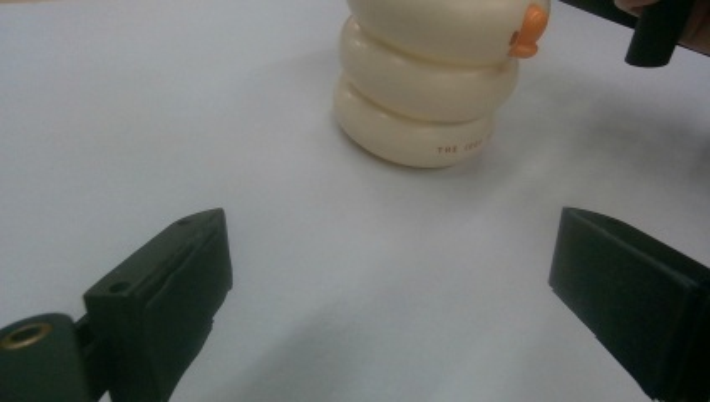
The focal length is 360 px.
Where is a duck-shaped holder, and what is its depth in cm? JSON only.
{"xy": [432, 52], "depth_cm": 16.0}
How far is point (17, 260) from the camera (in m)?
0.141
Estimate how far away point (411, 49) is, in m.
0.164
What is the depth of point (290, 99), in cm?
24.6
